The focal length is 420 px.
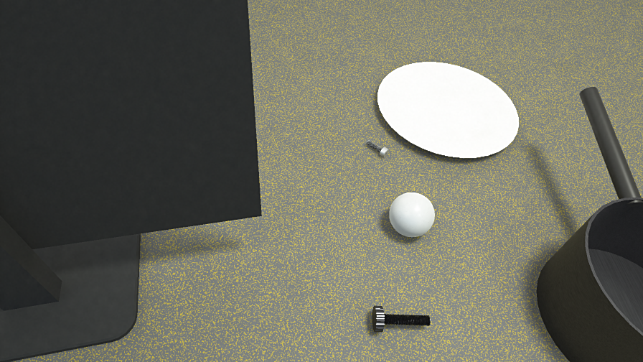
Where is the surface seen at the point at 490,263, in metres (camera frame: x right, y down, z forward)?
(0.223, 0.109, 0.554)

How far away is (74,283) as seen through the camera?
485 mm

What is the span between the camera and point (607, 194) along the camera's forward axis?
0.645 metres

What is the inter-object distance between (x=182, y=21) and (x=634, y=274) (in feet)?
2.038

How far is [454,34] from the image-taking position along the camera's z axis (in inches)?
35.17

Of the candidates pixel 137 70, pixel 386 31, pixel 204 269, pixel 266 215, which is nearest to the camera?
pixel 137 70

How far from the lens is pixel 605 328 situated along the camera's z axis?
16.52 inches

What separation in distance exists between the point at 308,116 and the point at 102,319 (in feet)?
1.366

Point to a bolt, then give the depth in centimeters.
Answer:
(395, 319), 47.8 centimeters

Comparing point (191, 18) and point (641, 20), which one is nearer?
point (191, 18)

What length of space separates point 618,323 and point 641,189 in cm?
35.5

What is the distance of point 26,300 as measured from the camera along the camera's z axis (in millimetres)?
454

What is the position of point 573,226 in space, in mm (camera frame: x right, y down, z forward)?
(361, 65, 601)

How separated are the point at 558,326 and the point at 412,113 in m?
0.389

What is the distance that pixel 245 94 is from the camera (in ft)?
1.102

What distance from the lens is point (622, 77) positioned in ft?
2.763

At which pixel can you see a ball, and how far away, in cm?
[412,215], 52.8 cm

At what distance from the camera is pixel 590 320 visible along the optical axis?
1.421 feet

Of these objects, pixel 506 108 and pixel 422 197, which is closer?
pixel 422 197

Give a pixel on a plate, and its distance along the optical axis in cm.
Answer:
(448, 110), 73.3 cm
